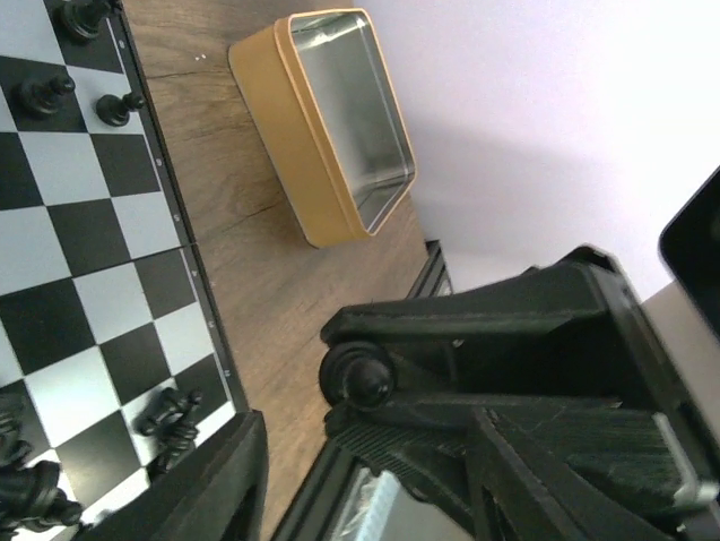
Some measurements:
Depth comparison of the point at (x=475, y=173) and the point at (x=645, y=341): the farther is the point at (x=475, y=173).
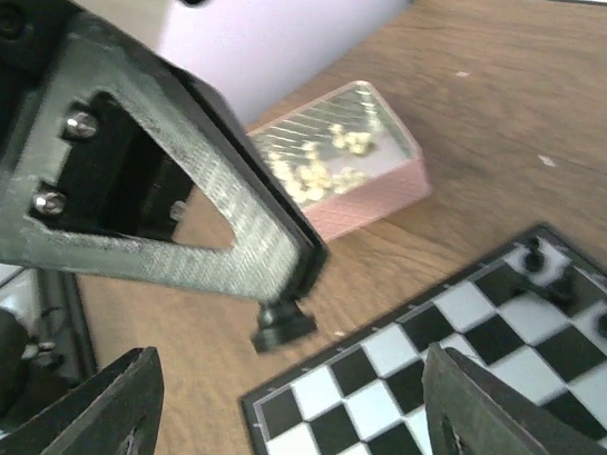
Depth comparison of the point at (x=595, y=277) and the point at (x=78, y=145): the farther is the point at (x=595, y=277).
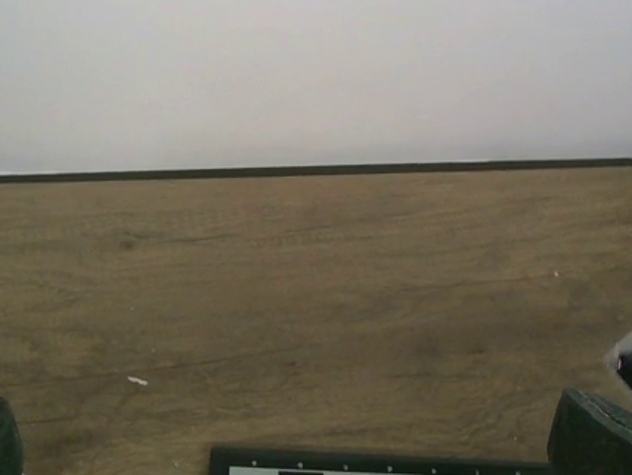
Depth comparison of the point at (x=31, y=227) and the point at (x=568, y=178): the farther is the point at (x=568, y=178).
